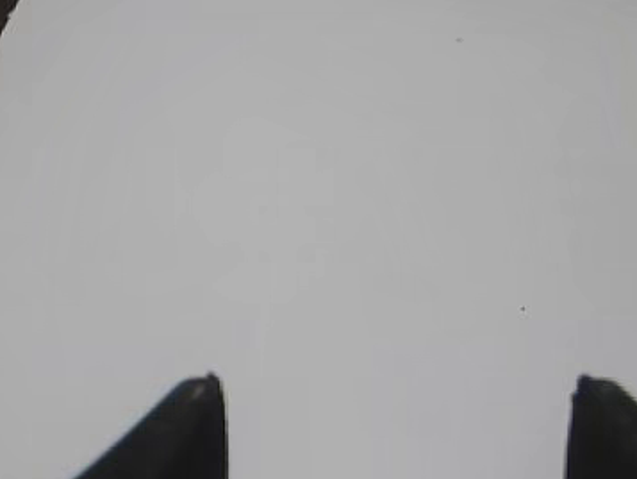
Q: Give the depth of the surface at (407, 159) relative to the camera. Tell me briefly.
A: 493 mm from the camera.
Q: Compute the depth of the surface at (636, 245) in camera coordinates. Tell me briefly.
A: Looks like 438 mm.
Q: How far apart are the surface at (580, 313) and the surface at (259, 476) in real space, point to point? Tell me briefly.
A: Estimated: 167 mm.
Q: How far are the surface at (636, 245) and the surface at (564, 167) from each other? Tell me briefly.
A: It's about 65 mm.
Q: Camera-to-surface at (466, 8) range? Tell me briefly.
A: Looks like 588 mm.
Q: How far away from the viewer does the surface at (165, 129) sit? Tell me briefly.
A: About 526 mm from the camera.
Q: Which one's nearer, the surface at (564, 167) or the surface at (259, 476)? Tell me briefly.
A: It looks like the surface at (259, 476) is nearer.
